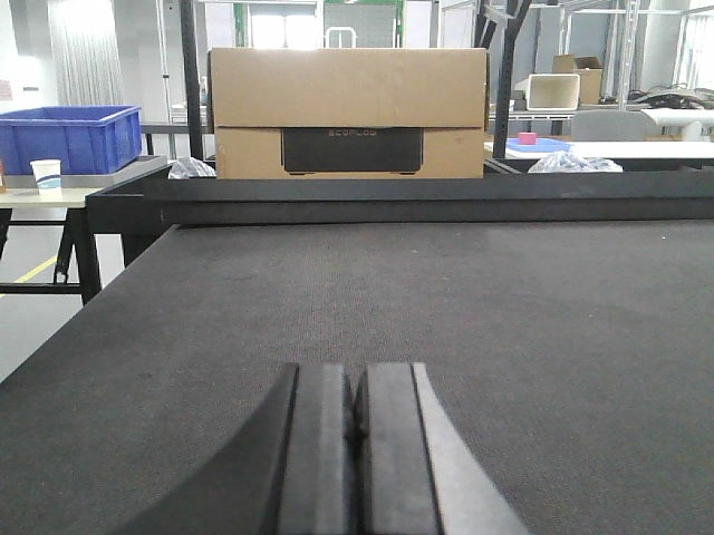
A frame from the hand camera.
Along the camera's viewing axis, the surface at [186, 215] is 85.9 cm out.
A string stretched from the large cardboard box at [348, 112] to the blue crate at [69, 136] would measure 62.0 cm.
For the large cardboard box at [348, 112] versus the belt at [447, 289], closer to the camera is the belt.
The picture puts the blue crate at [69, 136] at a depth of 119.9 cm.
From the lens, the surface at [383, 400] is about 9.5 cm away.
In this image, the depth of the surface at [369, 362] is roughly 48.0 cm.
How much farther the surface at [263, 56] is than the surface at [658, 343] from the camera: 42.2 cm.
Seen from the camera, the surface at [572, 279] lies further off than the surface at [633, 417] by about 28.5 cm.
